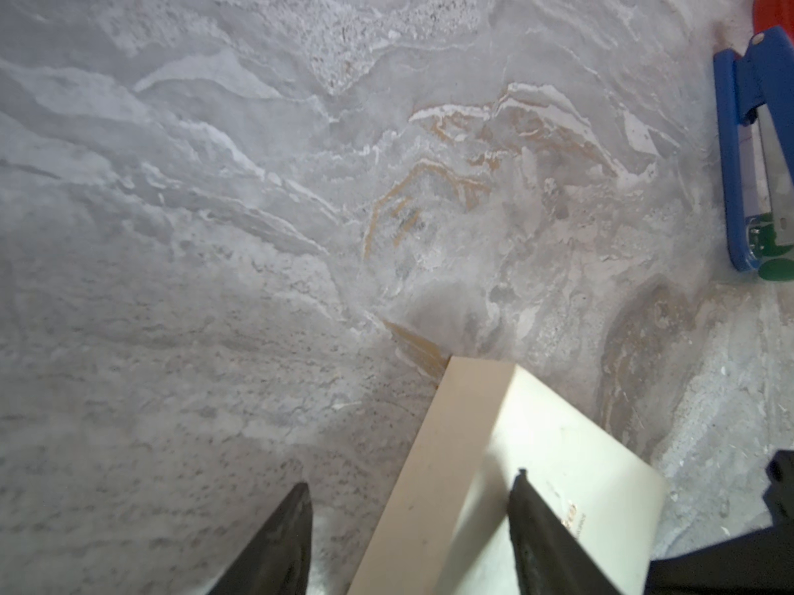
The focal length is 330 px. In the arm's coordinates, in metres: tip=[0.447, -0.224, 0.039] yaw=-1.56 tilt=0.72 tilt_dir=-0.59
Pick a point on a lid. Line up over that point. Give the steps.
Lid: pixel (560, 438)
Going straight down, the gripper lands at: (380, 466)
Gap right in the picture ≈ 0.044 m
Gap up in the picture ≈ 0.013 m
Picture right, in the arm's axes = (cos(yaw), sin(yaw)) = (cos(-1.56), sin(-1.56)) = (0.011, -1.000)
Picture up, in the arm's axes = (-sin(yaw), cos(yaw)) = (1.000, 0.011)
Move = gap right × picture right + gap up × picture up = 0.044 × (0.011, -1.000) + 0.013 × (1.000, 0.011) = (0.013, -0.044) m
Target = tip + move = (0.447, -0.224) + (0.013, -0.044) = (0.460, -0.268) m
Distance to move = √(0.013² + (-0.044)²) = 0.046 m
Lined up to begin with (within 0.02 m)? 0.046 ≥ 0.02, so no
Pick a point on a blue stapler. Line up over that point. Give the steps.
Blue stapler: pixel (786, 154)
Going straight down, the gripper lands at: (380, 466)
Gap right in the picture ≈ 0.273 m
Gap up in the picture ≈ 0.156 m
Picture right, in the arm's axes = (cos(yaw), sin(yaw)) = (cos(-1.56), sin(-1.56)) = (0.011, -1.000)
Picture up, in the arm's axes = (-sin(yaw), cos(yaw)) = (1.000, 0.011)
Move = gap right × picture right + gap up × picture up = 0.273 × (0.011, -1.000) + 0.156 × (1.000, 0.011) = (0.159, -0.271) m
Target = tip + move = (0.447, -0.224) + (0.159, -0.271) = (0.606, -0.495) m
Distance to move = √(0.159² + (-0.271)²) = 0.314 m
Lined up to begin with (within 0.02 m)? 0.314 ≥ 0.02, so no
